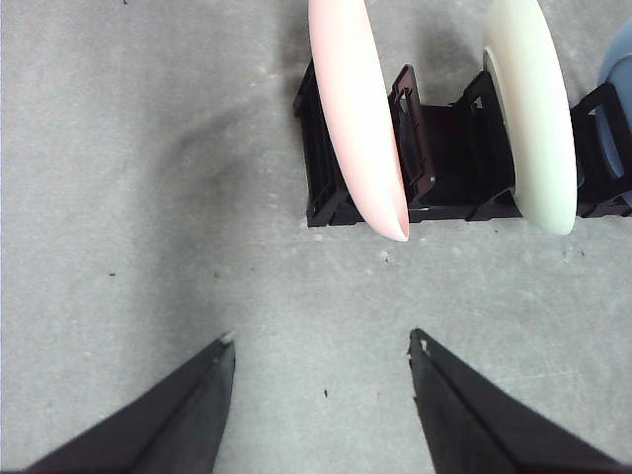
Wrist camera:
1. Of the two sideways gaps around the rack at x=452, y=147, is the gap to the left border the larger one? Answer in JSON.
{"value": "yes"}
2. If someone blew on the rack at x=452, y=147 from the side facing the middle of the photo, which way would it drift in the image, right or left? Answer in JSON.
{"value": "right"}
